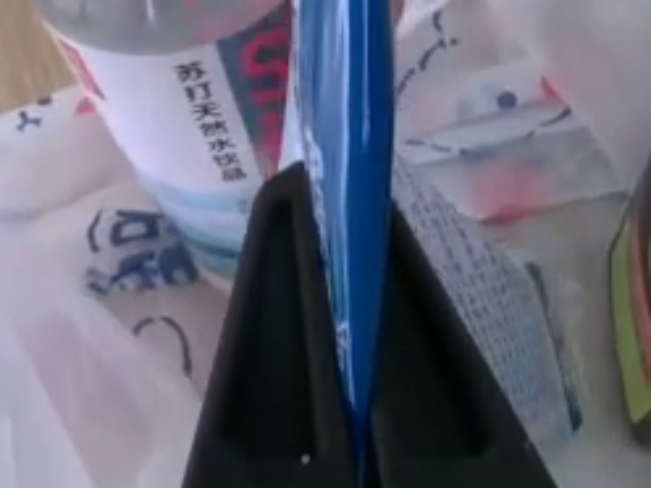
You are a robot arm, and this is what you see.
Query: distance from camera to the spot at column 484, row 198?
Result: approximately 28.5 cm
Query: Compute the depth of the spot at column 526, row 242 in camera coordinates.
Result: approximately 28.1 cm
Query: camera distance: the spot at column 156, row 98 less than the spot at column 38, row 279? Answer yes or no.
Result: yes
